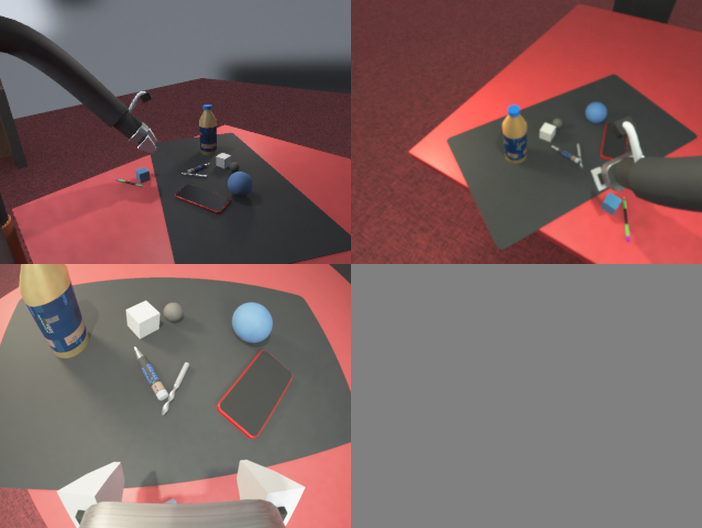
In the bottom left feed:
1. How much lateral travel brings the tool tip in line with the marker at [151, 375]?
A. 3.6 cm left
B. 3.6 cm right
A
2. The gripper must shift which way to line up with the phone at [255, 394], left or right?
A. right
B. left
A
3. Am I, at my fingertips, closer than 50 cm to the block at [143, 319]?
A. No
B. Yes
B
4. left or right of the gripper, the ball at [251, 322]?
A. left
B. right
B
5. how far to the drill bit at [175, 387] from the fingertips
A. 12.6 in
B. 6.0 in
B
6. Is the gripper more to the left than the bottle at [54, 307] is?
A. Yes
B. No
B
